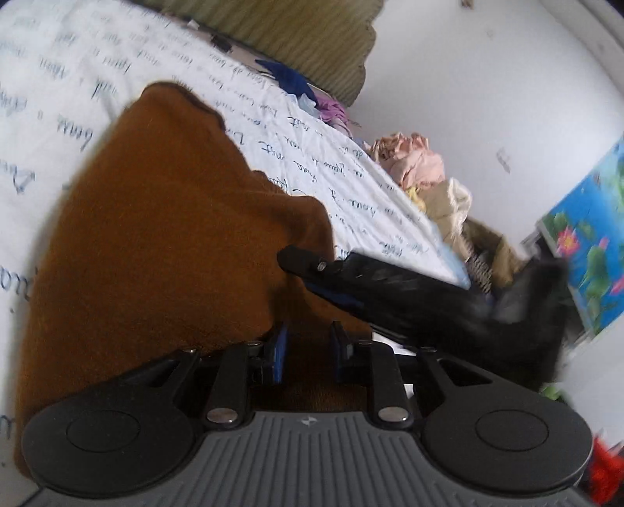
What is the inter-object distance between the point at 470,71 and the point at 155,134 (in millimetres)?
2342

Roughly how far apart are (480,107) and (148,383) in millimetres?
2332

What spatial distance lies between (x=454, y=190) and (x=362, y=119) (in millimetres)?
1435

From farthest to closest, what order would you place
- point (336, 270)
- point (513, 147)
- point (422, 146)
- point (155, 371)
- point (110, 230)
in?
point (513, 147) > point (422, 146) > point (336, 270) > point (110, 230) > point (155, 371)

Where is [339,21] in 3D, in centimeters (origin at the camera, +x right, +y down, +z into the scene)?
(17.0, -125.5, 117.2)

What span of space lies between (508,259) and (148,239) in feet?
4.299

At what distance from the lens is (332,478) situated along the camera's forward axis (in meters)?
0.043

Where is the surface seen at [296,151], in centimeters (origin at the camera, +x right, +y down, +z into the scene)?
(-1.5, -15.4, 40.7)

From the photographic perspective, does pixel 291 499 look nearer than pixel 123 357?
Yes

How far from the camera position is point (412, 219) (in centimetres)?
61.6

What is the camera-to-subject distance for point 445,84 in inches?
67.42

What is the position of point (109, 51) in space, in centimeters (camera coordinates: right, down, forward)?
(-21.8, -22.6, 20.3)

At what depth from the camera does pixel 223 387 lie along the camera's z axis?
7.2cm

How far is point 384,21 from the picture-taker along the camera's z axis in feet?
4.411

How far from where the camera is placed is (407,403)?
0.204 ft

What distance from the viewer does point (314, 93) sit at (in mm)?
1083

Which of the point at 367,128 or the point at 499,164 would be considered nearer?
the point at 499,164

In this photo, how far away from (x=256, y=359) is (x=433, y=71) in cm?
236.8

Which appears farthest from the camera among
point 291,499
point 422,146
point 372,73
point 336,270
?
point 372,73

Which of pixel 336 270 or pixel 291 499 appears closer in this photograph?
pixel 291 499

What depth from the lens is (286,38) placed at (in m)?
1.125

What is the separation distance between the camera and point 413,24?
57.90 inches

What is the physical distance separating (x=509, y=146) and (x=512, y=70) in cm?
64.8
